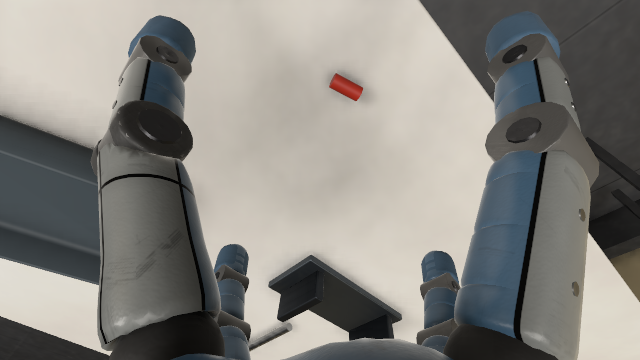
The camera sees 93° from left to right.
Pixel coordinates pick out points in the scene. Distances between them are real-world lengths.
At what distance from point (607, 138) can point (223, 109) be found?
1.273 m

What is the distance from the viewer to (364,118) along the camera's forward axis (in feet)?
0.714

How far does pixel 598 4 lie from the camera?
775 millimetres

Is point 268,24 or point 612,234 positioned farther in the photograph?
point 612,234

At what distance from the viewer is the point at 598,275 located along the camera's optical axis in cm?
30.7

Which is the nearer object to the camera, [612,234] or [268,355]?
[268,355]

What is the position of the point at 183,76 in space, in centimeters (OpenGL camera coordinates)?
(-3.6, 2.7, -8.0)

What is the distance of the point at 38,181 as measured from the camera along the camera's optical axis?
0.263 metres

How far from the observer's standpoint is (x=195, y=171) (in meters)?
0.253

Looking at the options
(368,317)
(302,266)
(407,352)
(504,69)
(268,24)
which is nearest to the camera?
(407,352)

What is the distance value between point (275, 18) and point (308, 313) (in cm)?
32.6

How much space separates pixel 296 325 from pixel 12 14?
1.282ft

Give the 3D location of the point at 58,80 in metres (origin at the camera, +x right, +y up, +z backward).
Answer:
(-0.182, 0.069, -0.212)

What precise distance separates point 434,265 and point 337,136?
0.118m

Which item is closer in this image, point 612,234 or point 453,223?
point 453,223

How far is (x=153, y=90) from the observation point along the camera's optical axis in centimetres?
6.8

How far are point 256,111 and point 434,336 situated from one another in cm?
17.5

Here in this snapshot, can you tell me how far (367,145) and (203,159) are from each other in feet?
0.430

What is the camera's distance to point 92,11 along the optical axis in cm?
18.4

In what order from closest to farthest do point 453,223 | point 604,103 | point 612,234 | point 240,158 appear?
point 240,158
point 453,223
point 604,103
point 612,234

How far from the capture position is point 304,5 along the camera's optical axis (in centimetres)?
17.7

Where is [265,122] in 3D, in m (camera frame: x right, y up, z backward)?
(-0.040, 0.042, -0.223)

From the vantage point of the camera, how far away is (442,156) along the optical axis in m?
0.233
